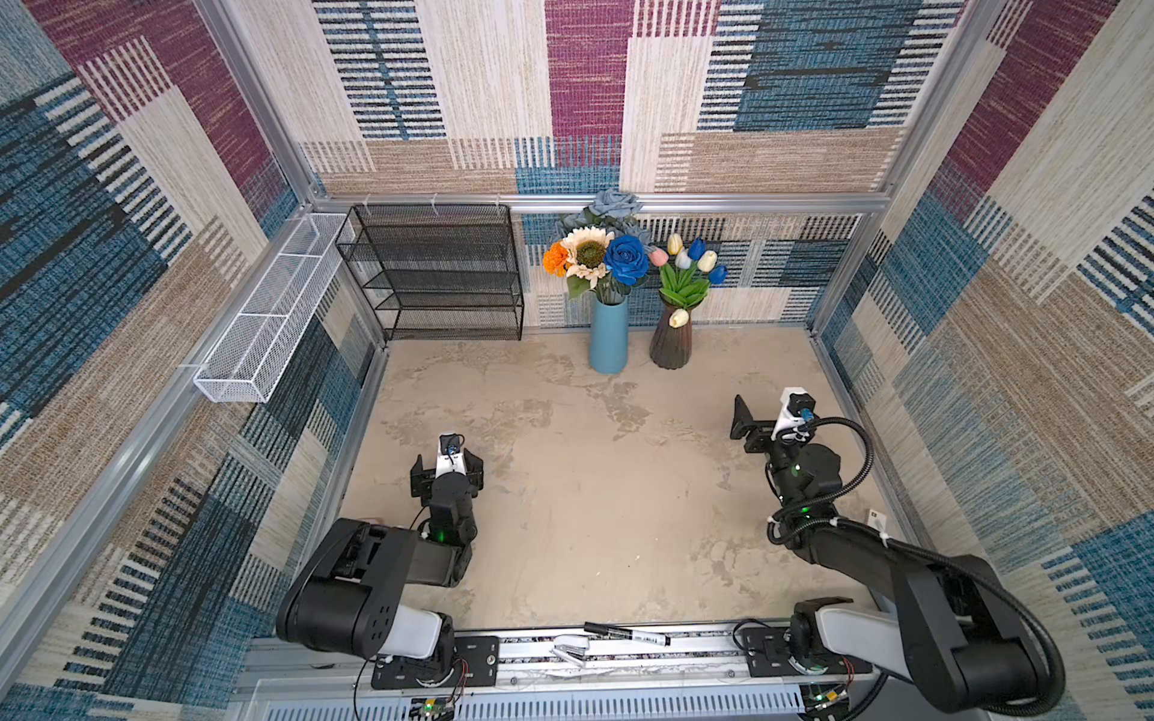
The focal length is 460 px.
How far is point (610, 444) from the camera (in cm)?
101.9
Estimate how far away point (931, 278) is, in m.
0.87
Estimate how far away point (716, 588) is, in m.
0.83
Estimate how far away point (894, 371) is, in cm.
99.0
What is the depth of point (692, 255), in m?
0.94
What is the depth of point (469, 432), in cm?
103.7
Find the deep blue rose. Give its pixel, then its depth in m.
(628, 258), 0.706 m
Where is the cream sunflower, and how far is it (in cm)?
(587, 253), 78.0 cm
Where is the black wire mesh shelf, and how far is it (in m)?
(439, 273), 1.130 m
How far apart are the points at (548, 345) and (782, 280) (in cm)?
63.4
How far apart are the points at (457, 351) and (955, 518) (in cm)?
112.0
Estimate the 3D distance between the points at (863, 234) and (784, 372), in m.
0.36
